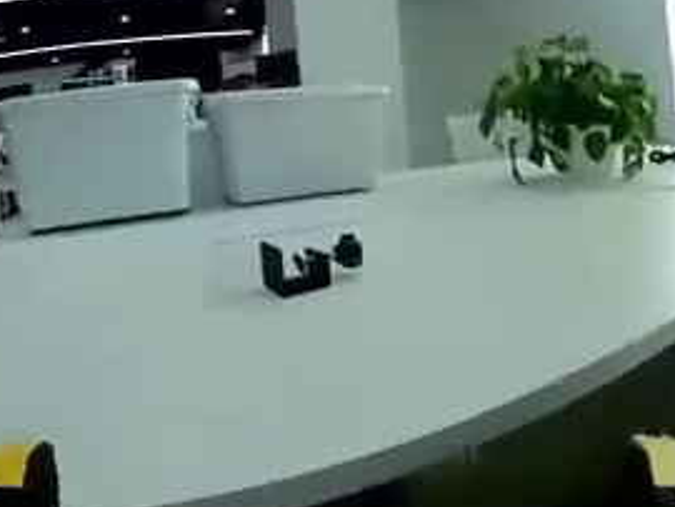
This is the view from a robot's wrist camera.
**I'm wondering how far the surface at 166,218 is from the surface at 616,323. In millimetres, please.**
881

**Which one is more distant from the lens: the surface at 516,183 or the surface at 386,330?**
surface at 516,183

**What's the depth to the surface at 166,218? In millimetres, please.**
1036

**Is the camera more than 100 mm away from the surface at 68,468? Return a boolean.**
true

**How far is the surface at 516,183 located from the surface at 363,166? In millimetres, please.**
352

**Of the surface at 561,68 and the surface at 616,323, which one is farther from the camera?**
surface at 561,68

